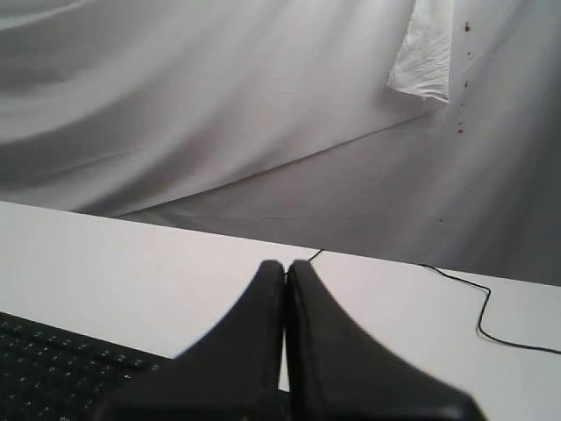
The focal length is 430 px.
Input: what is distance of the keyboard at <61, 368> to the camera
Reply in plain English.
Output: The camera sees the keyboard at <61, 368> at a depth of 40.5 cm.
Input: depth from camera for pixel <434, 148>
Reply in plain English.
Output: Pixel <434, 148> sits 102.0 cm from the camera.
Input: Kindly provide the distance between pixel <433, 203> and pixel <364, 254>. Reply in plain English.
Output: distance from pixel <433, 203> to pixel <364, 254> is roughly 21.7 cm
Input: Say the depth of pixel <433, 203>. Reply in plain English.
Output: The distance from the camera to pixel <433, 203> is 105.2 cm.
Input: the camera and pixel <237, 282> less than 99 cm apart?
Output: Yes
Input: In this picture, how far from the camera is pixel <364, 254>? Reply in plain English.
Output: Measured from the camera, pixel <364, 254> is 112.6 cm away.
